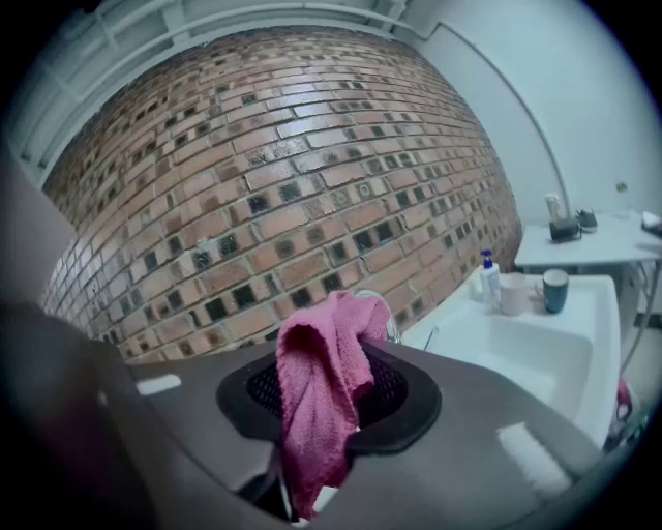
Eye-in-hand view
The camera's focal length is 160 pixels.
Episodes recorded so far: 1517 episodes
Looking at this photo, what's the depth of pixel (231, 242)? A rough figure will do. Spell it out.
Thirty-one centimetres
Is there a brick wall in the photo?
Yes, there is a brick wall in the photo.
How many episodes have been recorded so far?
So far, 1517 episodes have been recorded.
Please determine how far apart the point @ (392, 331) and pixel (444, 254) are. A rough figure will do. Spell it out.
Thirty-two centimetres
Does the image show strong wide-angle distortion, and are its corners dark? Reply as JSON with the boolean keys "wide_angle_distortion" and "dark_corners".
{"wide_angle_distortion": true, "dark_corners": true}
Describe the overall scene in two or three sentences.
A gripper-mounted camera looks toward a curved-looking brick wall, with a pink cloth held or draped in front of the gripper. To the right is a white sink with a bottle and two cups on its edge, and beyond it a white surface with a few small items. White pipes run along the top of the view.
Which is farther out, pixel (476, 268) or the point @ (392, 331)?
Pixel (476, 268)
